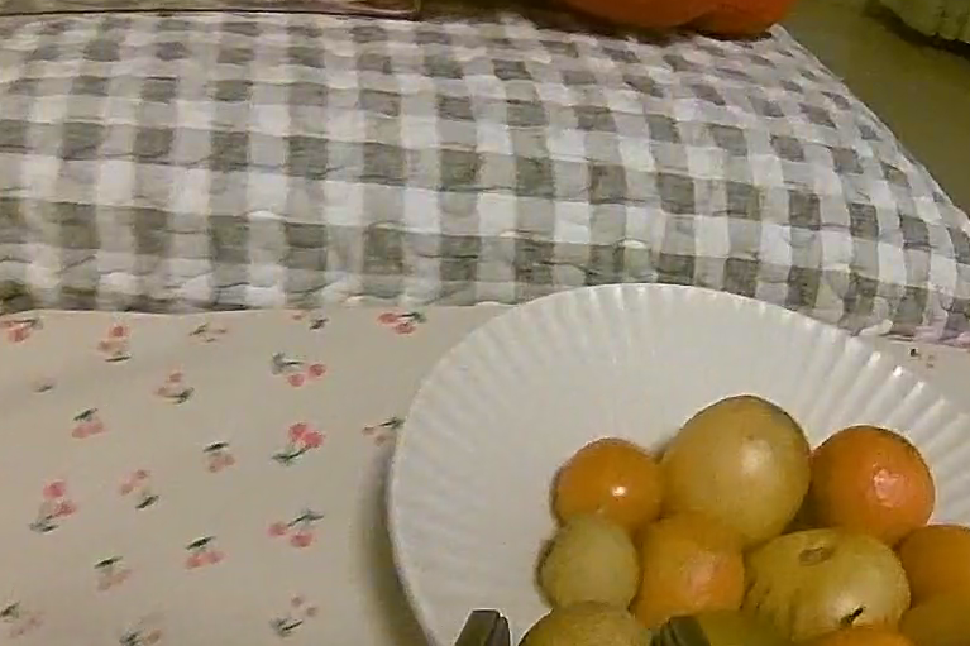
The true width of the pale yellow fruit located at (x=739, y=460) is 4 centimeters.
